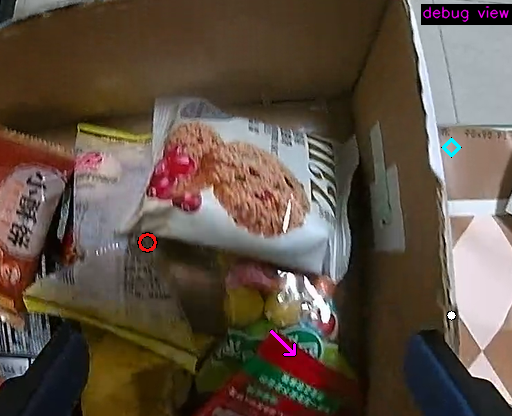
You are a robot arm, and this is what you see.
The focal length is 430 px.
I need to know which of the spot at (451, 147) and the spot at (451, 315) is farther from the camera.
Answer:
spot at (451, 147)
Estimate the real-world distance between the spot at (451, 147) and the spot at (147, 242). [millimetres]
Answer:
160
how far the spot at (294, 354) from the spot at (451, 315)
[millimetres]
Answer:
81
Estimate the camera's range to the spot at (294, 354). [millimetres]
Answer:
167
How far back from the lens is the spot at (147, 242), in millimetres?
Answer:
158
